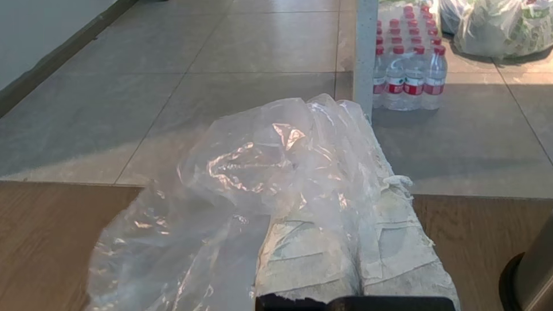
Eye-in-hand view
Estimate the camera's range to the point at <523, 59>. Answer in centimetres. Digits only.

137.1

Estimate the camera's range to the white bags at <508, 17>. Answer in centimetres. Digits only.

128.3

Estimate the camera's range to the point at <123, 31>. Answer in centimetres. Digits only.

191.5

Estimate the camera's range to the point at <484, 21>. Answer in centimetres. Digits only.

133.8

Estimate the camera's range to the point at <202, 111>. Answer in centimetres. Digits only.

132.1

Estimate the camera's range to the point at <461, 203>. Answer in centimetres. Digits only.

91.2

